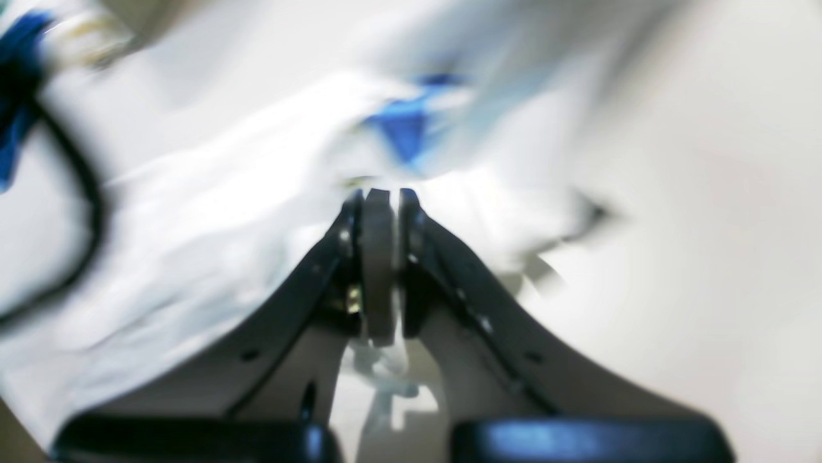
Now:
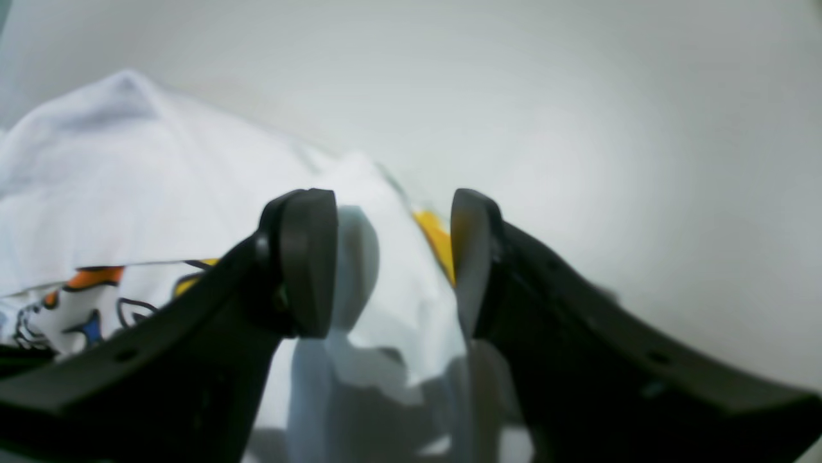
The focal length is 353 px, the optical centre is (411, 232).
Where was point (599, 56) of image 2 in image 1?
out of view
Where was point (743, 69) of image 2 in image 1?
out of view
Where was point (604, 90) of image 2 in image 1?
out of view
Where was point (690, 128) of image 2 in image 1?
out of view
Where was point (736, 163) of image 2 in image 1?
out of view
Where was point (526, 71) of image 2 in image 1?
out of view
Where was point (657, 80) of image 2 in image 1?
out of view
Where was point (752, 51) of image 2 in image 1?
out of view
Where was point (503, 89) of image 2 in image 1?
out of view
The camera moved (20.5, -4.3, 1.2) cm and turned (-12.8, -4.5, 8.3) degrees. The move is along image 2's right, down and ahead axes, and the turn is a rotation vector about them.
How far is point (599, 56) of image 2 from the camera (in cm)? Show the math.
Match in image 1: out of view, so can't triangulate
Depth by eye ≈ 12.2 cm
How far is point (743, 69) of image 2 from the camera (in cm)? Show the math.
Match in image 1: out of view, so can't triangulate
Depth by eye ≈ 10.8 cm
